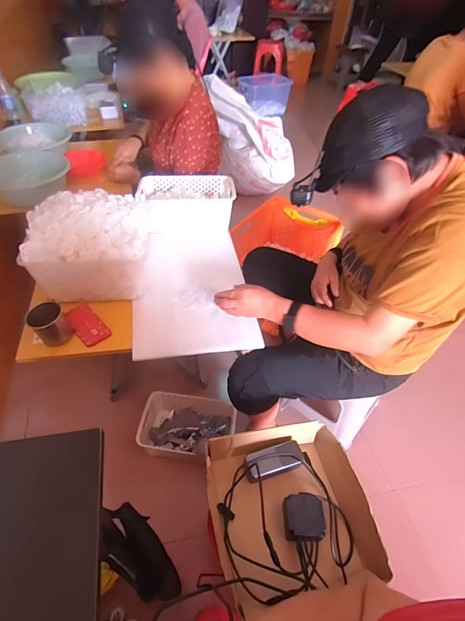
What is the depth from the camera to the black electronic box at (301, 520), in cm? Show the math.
Opposite edges: (304, 492), (304, 541)
Actual size across the line of sight ≈ 10.1 cm
Size in pixels = 541 - 492 = 49 px
Focal length ≈ 340 px
Depth = focal length × actual size / size in pixels = 340 × 10.1 / 49 = 70.1 cm
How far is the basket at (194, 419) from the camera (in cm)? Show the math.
Opposite edges: (140, 419), (234, 432)
Actual size across the line of sight ≈ 31.8 cm
Size in pixels = √((234 - 140)² + (432 - 419)²) = 95 px
Depth = focal length × actual size / size in pixels = 340 × 31.8 / 95 = 113.8 cm
